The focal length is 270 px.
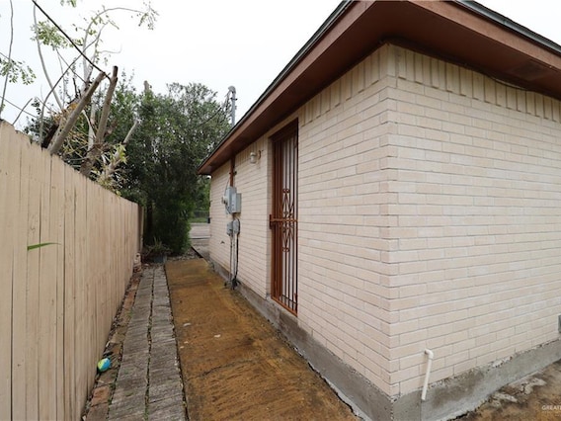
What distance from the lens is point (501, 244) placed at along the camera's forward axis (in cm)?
253

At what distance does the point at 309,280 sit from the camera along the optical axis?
10.0ft

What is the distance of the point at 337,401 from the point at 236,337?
1625 millimetres

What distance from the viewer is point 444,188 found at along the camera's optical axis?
2234mm

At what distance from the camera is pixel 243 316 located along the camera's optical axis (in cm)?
427

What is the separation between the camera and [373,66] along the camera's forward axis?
2.15 meters

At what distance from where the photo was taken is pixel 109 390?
2.51 m

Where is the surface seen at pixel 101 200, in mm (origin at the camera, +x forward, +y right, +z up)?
(3123, -2057, 119)

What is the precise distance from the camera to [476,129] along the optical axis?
2.39 meters

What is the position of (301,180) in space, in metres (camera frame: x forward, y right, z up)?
(3.26, 0.26, 0.36)

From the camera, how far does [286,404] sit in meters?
2.31

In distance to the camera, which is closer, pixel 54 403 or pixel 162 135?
pixel 54 403

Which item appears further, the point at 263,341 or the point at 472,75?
the point at 263,341

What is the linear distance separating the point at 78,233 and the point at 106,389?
1515 millimetres

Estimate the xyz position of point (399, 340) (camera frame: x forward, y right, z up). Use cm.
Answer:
(200, 88, -96)

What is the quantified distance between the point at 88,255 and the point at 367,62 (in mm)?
2977

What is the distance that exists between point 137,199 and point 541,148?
9.52 metres

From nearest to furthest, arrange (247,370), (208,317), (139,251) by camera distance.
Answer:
1. (247,370)
2. (208,317)
3. (139,251)

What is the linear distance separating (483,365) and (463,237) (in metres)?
1.15

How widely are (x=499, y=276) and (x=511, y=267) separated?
0.20 meters

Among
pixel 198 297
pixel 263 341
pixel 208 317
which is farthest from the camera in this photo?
pixel 198 297

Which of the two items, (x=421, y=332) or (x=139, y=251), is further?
(x=139, y=251)

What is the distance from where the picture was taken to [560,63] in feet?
7.67
